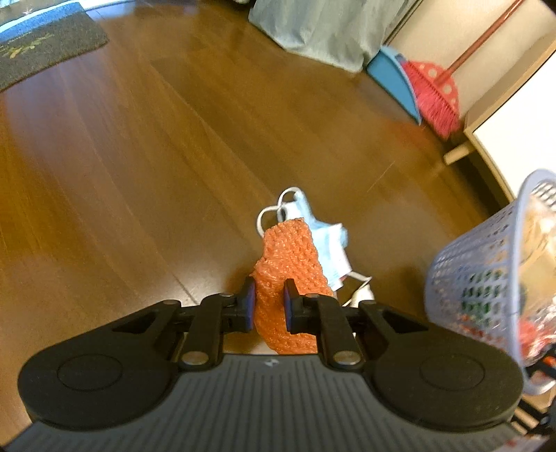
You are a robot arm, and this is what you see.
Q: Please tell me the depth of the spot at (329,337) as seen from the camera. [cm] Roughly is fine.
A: 7cm
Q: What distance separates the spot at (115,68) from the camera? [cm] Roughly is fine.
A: 31cm
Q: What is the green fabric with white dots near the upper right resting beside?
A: The fabric with white dots is red rather than green, and it is beside a blue object.
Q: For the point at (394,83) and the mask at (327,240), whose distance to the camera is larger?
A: The point at (394,83)
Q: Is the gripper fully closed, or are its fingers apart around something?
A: The fingers are slightly apart, closed around a crumpled item.
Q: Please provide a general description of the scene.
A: The view looks down on a brown wooden floor, with a black two-fingered gripper in the foreground holding a crumpled reddish-orange item. Behind that item lie light blue and white pieces with white loops, and a light grey container with an open top stands to the right. A dark mat is partly visible at the upper left, and a piece of red fabric with white dots appears near the upper right.
